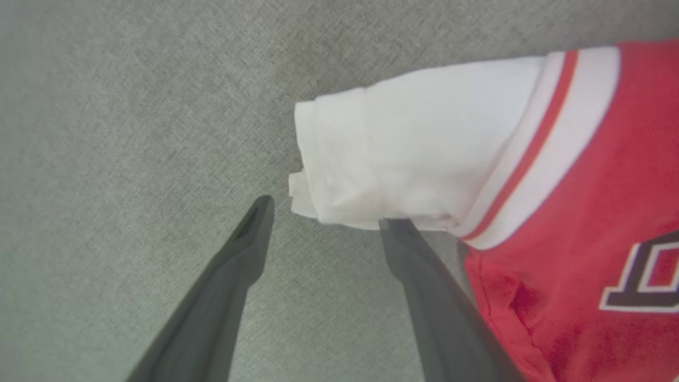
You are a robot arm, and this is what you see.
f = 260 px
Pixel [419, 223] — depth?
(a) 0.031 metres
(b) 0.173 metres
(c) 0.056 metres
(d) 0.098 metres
d

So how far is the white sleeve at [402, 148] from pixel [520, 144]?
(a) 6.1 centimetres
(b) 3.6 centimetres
b

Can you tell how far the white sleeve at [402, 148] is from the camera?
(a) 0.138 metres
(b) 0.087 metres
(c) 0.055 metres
b

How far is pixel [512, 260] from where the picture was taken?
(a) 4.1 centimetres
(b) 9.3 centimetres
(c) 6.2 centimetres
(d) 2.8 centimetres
b

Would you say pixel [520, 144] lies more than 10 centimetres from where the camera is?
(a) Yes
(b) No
b

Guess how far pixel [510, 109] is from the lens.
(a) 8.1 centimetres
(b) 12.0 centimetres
a

